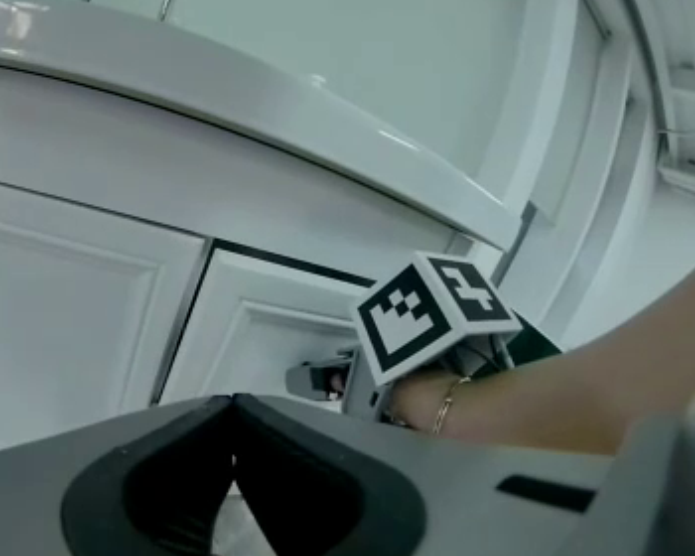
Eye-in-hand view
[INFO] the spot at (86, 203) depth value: 0.165 m
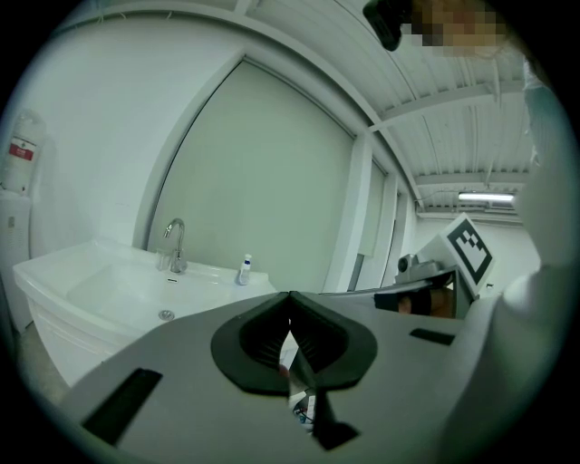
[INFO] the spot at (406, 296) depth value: 0.088 m
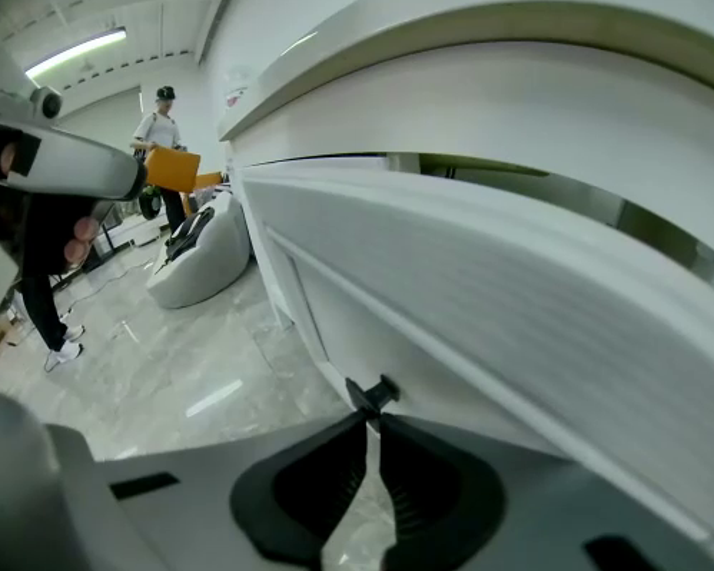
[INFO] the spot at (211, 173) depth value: 2.903 m
